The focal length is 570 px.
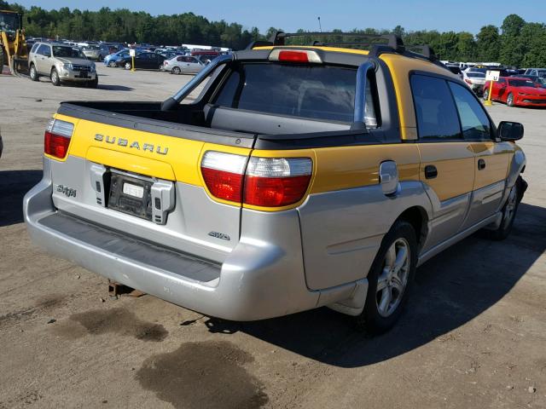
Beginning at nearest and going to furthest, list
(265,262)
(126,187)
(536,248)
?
(265,262), (126,187), (536,248)

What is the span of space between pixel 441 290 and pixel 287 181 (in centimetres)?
251

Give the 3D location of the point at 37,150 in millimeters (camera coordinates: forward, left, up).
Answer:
(9766, 4004, 923)

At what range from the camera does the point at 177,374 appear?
3268mm

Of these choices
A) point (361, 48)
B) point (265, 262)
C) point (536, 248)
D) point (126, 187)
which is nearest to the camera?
point (265, 262)

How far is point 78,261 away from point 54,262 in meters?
1.57

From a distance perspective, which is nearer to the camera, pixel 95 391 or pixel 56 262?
pixel 95 391

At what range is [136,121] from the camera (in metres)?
3.30

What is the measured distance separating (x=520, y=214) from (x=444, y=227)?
3812 mm

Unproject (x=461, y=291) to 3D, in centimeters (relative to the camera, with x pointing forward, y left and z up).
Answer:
(481, -159, -73)

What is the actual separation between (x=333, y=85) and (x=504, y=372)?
7.25 ft

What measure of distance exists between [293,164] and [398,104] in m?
1.37

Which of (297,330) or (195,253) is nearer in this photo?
(195,253)

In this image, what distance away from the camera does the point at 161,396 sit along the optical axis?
3049 mm

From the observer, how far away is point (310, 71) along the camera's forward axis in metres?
4.22

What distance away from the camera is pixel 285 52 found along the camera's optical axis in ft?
14.1

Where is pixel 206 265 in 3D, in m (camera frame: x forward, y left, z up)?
(3.06, 0.35, -0.33)

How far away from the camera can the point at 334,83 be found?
13.4 feet

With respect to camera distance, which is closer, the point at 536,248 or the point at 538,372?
the point at 538,372

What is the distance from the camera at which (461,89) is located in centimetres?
509

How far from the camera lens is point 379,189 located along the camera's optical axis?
3.43m

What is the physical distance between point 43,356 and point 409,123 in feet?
9.09

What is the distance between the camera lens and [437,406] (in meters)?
3.13
